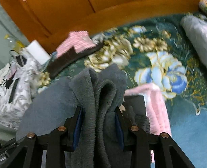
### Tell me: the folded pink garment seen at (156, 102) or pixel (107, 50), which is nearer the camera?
folded pink garment seen at (156, 102)

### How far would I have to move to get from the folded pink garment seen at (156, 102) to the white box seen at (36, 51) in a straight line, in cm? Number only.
62.8

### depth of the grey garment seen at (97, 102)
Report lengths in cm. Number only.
10.2

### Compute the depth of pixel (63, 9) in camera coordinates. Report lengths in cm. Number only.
38.9

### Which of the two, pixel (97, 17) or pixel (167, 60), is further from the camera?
pixel (97, 17)

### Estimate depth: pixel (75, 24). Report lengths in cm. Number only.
48.0

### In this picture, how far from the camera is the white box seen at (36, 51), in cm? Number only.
49.2

